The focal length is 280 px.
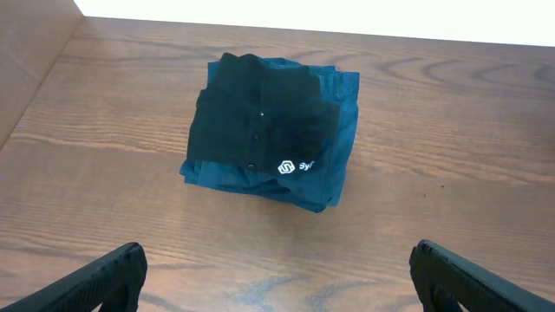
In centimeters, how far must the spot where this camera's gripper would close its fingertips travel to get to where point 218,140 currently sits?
33.7

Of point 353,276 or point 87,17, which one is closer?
point 353,276

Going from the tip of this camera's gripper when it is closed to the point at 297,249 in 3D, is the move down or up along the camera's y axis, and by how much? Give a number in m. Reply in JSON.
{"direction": "down", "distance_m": 0.111}

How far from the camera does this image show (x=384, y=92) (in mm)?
575

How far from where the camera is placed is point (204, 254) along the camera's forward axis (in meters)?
0.438

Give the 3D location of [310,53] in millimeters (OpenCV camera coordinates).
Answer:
(69, -229, 625)

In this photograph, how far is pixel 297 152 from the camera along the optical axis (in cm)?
41.6

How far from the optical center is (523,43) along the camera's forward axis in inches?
24.95

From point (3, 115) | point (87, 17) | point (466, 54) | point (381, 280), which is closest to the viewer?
point (381, 280)

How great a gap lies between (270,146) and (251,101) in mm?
76

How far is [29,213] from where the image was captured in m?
0.469

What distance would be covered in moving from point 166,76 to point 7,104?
11.50 inches

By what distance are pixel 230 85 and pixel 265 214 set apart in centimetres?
21.5

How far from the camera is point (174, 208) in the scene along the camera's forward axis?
47.1 centimetres

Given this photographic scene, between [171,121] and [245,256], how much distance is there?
11.61 inches

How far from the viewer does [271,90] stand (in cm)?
44.2

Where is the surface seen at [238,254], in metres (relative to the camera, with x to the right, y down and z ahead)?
(-0.063, 0.153, 0.438)

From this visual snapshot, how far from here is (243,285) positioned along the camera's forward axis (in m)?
0.418

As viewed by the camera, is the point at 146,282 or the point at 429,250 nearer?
the point at 429,250

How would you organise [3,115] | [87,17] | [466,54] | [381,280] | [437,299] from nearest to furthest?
1. [437,299]
2. [381,280]
3. [3,115]
4. [466,54]
5. [87,17]

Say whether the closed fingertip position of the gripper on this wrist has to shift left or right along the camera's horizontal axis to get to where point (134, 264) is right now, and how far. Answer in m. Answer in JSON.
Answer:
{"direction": "left", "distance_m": 0.045}

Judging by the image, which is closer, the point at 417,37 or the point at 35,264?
the point at 35,264

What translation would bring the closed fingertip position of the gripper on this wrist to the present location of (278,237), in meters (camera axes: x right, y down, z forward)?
(0.000, 0.095, 0.354)

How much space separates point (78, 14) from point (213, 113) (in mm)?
541

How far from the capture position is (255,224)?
1.504 ft

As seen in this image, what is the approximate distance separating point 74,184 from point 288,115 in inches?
15.62

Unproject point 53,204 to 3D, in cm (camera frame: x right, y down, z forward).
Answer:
(-38.6, 8.3, 47.5)
